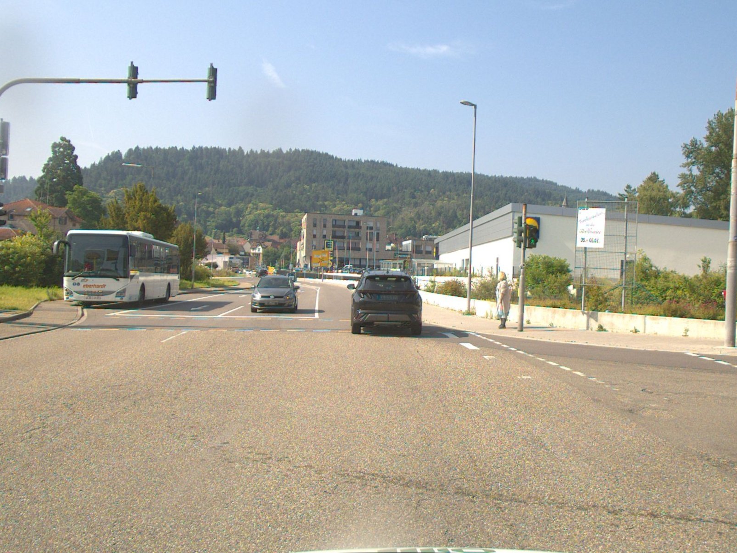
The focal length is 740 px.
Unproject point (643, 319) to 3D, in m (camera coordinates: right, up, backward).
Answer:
(7.41, -1.09, -19.75)

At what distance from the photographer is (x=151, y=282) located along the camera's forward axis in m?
34.4

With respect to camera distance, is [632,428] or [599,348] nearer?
[632,428]

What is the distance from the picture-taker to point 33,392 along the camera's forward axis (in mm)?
9641

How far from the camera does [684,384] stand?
1090 centimetres

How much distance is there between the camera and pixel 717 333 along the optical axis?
18.0m

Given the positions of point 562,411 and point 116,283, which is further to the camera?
point 116,283

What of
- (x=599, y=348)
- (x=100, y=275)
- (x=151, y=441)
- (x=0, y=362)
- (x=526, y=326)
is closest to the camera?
(x=151, y=441)

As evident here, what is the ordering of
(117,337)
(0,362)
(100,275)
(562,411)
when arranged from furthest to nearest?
(100,275) → (117,337) → (0,362) → (562,411)

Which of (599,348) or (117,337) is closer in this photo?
(599,348)

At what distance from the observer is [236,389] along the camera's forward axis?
32.9 feet

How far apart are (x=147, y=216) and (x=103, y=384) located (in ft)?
164

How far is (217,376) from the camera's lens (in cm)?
1124

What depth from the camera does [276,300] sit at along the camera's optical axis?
29.6 meters

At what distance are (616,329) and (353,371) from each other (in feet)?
36.3

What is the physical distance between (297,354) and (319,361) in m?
1.29

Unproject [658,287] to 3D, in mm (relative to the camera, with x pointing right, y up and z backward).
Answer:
(17348, -606, -43815)

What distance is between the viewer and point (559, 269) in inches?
2234

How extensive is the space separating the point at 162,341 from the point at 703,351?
1168 cm

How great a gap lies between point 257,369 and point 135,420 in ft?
14.6

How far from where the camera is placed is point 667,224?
70.8 meters

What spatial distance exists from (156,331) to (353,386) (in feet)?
35.2

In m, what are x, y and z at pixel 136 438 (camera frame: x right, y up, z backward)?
(-2.18, -1.45, -7.08)
